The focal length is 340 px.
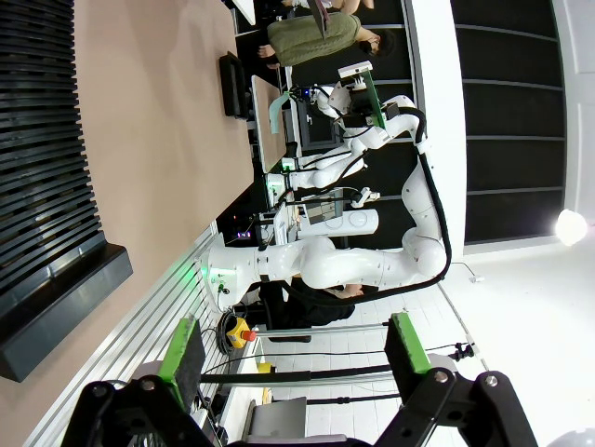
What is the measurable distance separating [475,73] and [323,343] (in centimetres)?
429.7

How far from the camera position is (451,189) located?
464.8 cm

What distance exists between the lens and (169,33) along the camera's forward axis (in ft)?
1.650

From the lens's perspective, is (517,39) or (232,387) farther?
(517,39)

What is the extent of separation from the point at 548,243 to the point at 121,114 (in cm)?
645.4

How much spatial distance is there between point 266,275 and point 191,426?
0.946 m

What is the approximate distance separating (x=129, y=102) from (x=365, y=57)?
4.693 metres

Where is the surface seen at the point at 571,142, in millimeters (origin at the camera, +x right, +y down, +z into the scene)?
(4641, -1447, 4204)

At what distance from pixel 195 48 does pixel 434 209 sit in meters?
0.747

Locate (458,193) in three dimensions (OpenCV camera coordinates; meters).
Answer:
(2.439, -0.533, 4.662)

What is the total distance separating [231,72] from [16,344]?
0.832 metres

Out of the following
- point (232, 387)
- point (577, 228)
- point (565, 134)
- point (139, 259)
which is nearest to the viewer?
point (139, 259)

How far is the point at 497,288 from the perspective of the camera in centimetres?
399.2

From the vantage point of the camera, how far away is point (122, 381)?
517mm

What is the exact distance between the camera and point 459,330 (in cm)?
339.5

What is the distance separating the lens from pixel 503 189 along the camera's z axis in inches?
184.93

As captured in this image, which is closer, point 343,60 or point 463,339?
point 463,339

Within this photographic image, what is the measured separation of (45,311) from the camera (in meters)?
0.190

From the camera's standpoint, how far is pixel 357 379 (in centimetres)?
89.8

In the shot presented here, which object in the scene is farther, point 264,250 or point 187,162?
point 264,250

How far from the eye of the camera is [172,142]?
1.741 ft

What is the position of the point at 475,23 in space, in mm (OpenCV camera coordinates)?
(2652, -3036, 3843)

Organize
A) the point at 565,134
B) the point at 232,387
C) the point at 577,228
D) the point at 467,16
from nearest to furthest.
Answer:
the point at 232,387
the point at 577,228
the point at 467,16
the point at 565,134
